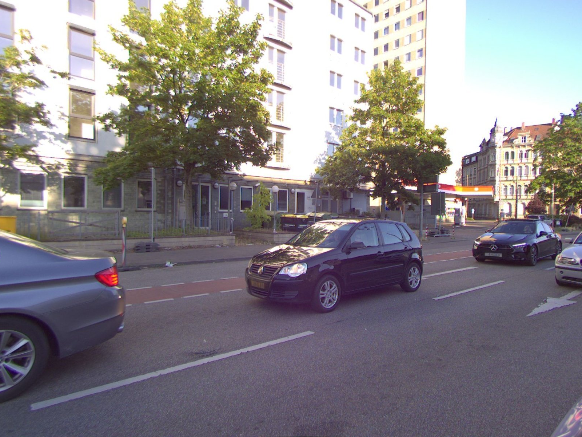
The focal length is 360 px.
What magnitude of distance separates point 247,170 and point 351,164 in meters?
6.69

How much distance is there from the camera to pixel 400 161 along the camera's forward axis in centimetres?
2398

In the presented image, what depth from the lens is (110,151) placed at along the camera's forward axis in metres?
16.4

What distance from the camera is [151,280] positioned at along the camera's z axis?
8566mm

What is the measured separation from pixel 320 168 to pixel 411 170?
7160 mm

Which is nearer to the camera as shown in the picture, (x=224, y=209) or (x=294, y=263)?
(x=294, y=263)

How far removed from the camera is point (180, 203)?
1837 centimetres

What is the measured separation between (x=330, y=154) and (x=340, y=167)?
3746mm

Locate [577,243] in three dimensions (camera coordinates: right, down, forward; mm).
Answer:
(6862, 577, 8379)

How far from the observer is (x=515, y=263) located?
439 inches

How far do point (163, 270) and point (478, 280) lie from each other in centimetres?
813

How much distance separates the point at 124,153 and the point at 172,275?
8983 mm

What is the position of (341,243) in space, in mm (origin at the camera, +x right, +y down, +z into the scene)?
(872, 401, 6128)

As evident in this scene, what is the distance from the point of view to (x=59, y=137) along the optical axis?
16.9 metres

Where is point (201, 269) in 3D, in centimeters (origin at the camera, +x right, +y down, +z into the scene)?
(-250, 138, 1026)

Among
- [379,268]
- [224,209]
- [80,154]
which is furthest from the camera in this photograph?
[224,209]

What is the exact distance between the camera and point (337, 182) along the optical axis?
82.4 ft

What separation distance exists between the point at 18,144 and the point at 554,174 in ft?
207

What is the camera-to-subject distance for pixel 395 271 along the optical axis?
692cm

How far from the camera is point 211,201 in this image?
22.0 m

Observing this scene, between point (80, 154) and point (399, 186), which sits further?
point (399, 186)

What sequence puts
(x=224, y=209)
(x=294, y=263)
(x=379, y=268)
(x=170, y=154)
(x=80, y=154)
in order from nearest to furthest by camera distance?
1. (x=294, y=263)
2. (x=379, y=268)
3. (x=170, y=154)
4. (x=80, y=154)
5. (x=224, y=209)
